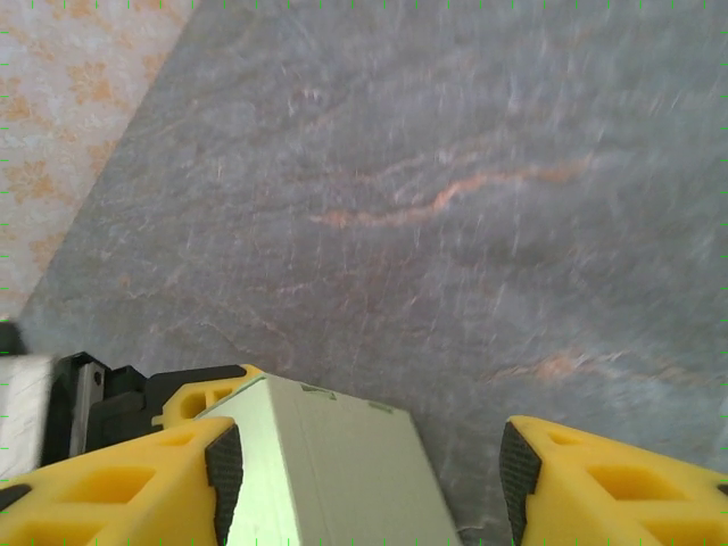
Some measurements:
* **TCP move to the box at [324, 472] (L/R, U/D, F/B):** left 15 millimeters, down 49 millimeters, forward 31 millimeters
